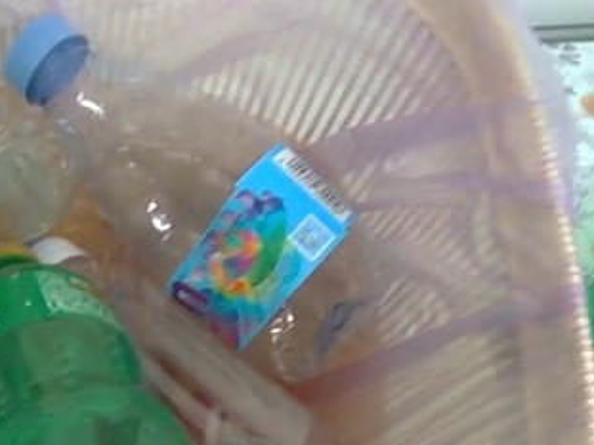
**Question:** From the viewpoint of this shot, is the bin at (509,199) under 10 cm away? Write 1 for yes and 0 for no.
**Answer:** 0

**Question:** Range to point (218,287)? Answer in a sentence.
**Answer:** Point (218,287) lies at roughly 26.5 cm from the camera.

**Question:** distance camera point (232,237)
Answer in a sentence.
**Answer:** From where the picture was taken, point (232,237) is about 25.8 cm away.

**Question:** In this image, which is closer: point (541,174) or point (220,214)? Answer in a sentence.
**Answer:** Checking point (541,174) against point (220,214), the one with less depth is point (541,174).

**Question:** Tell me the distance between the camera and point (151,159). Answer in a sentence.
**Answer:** In this image, the depth of point (151,159) is roughly 27.4 cm.

